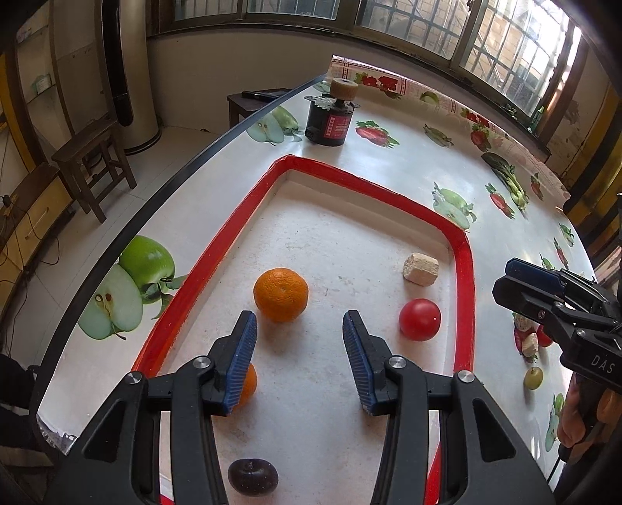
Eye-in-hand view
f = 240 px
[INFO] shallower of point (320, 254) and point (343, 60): Point (320, 254).
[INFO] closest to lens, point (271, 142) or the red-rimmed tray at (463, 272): The red-rimmed tray at (463, 272).
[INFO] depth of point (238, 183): 0.22 meters.
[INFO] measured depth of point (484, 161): 0.41 meters.
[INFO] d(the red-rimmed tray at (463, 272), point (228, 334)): 0.21 meters.
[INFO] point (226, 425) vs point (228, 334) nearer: Point (226, 425).
